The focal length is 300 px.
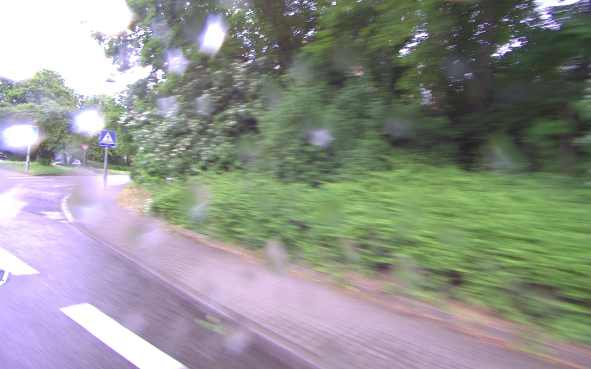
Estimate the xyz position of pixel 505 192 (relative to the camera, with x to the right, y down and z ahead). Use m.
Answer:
(3.21, -0.01, 4.66)

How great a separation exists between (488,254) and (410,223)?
3.17ft

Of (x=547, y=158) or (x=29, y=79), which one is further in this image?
(x=29, y=79)

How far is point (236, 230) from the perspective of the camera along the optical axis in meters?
6.22

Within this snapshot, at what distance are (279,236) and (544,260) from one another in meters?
3.64

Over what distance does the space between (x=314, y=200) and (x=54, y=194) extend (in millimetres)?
13007

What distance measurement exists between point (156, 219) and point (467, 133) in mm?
8291

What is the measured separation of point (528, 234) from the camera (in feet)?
11.3

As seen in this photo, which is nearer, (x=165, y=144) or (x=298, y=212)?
(x=298, y=212)

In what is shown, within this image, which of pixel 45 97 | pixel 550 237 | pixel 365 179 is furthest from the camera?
pixel 45 97

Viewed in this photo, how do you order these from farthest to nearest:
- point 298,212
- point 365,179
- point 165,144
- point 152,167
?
point 152,167
point 165,144
point 365,179
point 298,212

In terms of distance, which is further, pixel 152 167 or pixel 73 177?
pixel 73 177

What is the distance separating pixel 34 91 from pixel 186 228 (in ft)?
165

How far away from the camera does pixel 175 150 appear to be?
29.2ft

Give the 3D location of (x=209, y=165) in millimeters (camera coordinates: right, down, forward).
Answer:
(-2550, -760, 8860)

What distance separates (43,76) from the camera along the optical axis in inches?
1797

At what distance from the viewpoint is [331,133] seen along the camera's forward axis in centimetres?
634

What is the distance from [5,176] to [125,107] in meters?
9.09

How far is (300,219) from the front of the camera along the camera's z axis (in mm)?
4897

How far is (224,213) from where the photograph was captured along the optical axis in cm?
630

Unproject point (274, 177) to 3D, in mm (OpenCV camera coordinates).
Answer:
(-455, -297, 6257)

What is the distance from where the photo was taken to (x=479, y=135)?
6.45 metres

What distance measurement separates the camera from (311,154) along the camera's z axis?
627 centimetres
